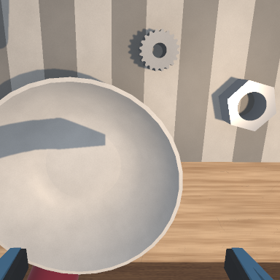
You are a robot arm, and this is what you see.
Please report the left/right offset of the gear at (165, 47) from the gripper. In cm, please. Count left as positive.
-3.1
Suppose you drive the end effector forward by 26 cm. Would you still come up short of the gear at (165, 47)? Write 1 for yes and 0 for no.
0
